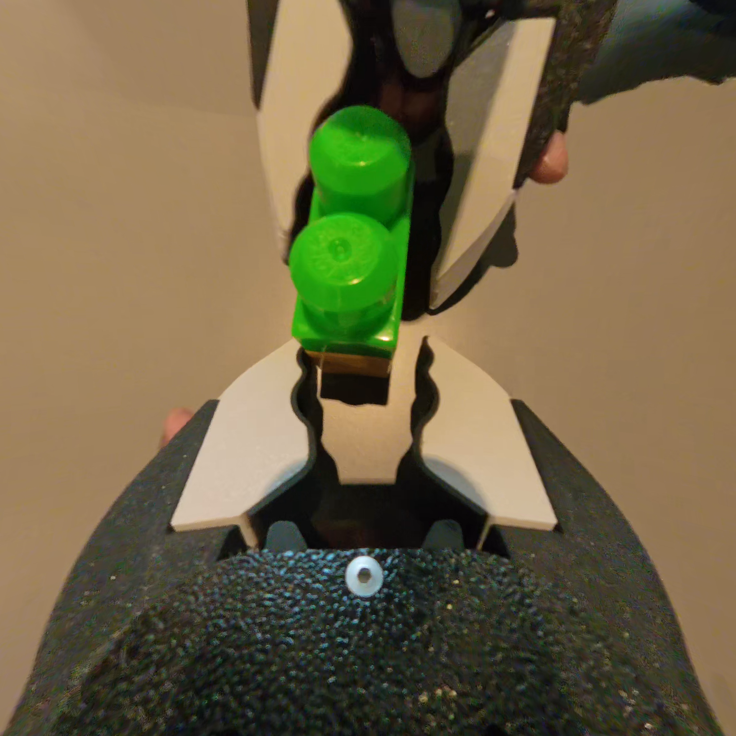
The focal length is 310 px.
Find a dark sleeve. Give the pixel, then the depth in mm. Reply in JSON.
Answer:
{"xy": [657, 48], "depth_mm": 181}

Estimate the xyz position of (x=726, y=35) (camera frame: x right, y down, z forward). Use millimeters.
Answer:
(212, -196, 182)

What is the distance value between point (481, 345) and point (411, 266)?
5.2 cm

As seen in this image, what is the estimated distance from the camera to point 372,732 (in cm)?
3.6

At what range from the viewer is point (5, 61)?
0.180 metres

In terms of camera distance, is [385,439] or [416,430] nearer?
[416,430]

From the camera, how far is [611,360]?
0.478ft

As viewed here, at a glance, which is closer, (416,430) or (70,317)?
(416,430)

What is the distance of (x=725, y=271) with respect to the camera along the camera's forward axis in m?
0.154

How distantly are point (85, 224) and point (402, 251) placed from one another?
0.575ft

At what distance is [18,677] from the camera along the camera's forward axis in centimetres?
12.0

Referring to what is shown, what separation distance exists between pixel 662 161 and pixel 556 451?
196 millimetres

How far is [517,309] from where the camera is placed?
151 mm

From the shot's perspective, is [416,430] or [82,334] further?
[82,334]

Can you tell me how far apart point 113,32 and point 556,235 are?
0.283 metres

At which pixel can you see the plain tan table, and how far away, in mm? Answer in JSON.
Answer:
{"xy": [119, 278], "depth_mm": 154}

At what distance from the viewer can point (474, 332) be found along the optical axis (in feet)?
0.488

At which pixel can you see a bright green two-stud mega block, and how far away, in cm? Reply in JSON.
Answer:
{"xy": [350, 243], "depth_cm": 7.3}

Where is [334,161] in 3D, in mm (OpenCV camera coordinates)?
(-9, -52, 78)

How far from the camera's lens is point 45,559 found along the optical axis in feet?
0.423
